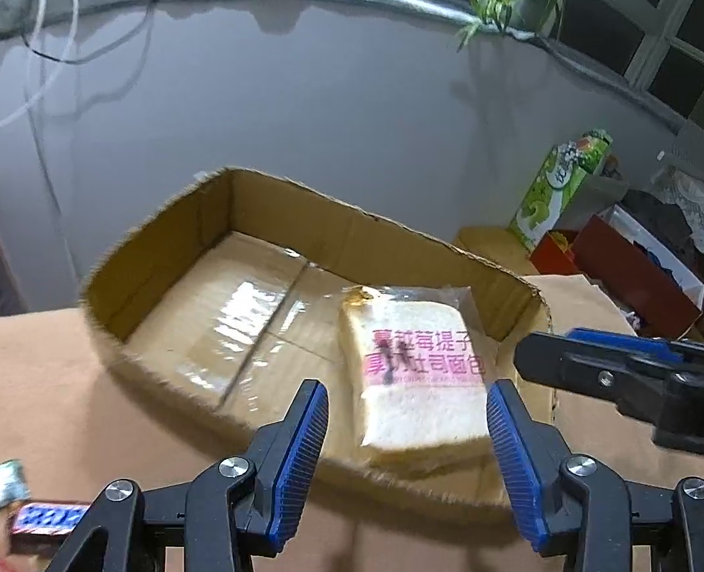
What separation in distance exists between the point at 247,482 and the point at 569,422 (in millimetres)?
276

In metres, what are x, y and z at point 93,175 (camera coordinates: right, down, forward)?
(-0.427, -0.175, 0.541)

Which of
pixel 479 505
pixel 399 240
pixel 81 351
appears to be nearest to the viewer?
pixel 479 505

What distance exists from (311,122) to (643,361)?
60.2cm

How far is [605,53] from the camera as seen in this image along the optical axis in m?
1.40

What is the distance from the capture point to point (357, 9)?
19.00 inches

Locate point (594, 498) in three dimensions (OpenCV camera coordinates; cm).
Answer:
(4.4, 4.1, 5.8)

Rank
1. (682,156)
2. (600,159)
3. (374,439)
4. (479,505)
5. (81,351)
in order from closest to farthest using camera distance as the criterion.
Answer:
1. (479,505)
2. (374,439)
3. (81,351)
4. (600,159)
5. (682,156)

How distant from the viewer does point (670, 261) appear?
2.321 ft

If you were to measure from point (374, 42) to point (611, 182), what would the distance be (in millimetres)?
598

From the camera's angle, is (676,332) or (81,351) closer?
(81,351)

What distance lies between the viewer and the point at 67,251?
0.61 metres

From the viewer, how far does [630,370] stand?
0.09 meters

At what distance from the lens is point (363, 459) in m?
0.20

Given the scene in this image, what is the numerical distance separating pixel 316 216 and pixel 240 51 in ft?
1.20

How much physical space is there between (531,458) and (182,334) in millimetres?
226

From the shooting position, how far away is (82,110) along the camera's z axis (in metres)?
0.46

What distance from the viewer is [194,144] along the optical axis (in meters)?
0.57

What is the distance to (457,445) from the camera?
0.20 m

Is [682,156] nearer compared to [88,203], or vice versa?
[88,203]

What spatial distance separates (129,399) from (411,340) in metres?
0.17

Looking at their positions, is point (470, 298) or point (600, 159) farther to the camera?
point (600, 159)

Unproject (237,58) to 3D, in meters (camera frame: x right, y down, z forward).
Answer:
(-0.173, -0.320, 0.494)
